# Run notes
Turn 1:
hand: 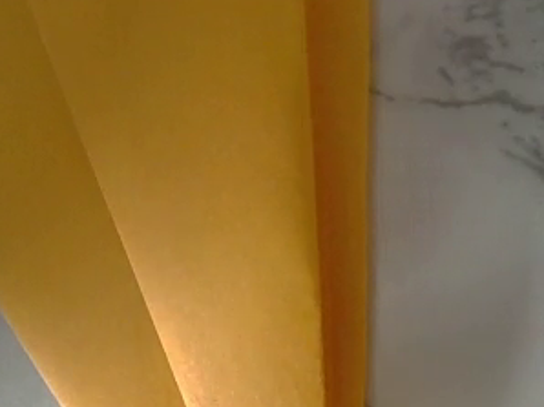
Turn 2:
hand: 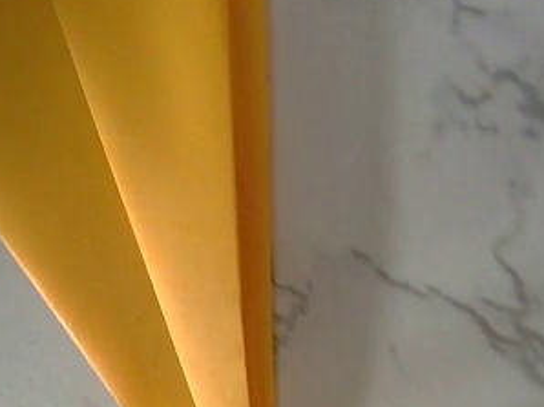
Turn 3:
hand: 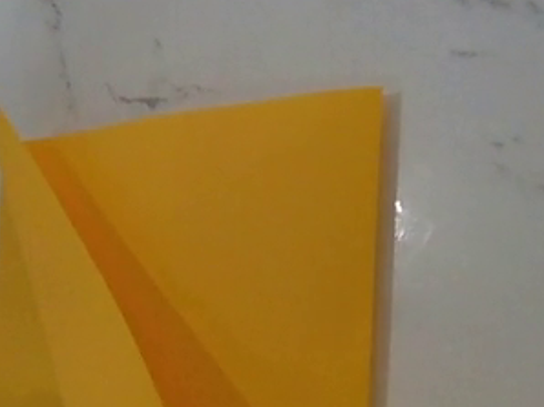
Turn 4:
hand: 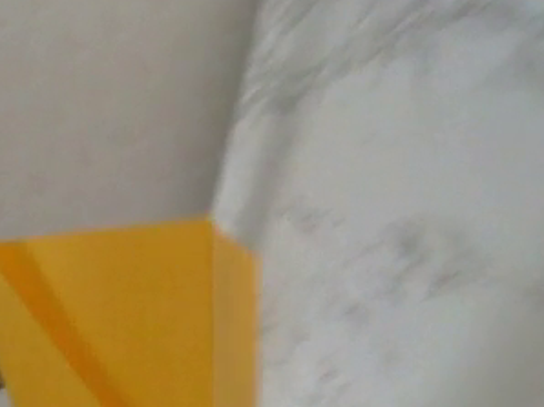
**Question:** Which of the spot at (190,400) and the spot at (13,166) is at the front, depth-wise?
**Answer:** The spot at (190,400).

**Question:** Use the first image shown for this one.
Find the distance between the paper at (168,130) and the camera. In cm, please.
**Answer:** Around 9 centimetres.

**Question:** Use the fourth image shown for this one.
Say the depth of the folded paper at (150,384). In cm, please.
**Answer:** Around 15 centimetres.

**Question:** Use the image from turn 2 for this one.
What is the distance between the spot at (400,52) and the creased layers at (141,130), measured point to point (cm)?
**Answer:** Around 3 centimetres.

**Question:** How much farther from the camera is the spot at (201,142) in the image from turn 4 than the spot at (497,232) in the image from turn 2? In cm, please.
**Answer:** 67 centimetres.

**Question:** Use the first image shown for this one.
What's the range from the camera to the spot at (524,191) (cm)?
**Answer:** Around 7 centimetres.

